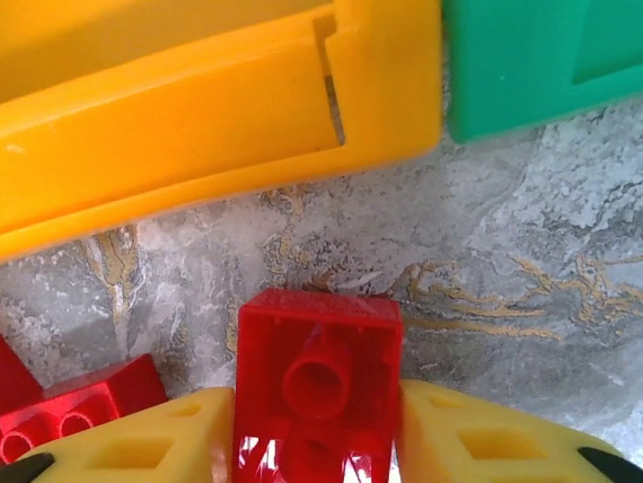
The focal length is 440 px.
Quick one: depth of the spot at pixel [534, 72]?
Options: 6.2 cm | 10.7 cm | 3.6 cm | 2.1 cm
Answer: 6.2 cm
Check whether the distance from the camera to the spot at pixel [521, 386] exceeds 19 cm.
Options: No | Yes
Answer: No
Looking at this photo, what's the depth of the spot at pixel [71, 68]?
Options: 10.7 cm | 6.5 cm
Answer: 10.7 cm
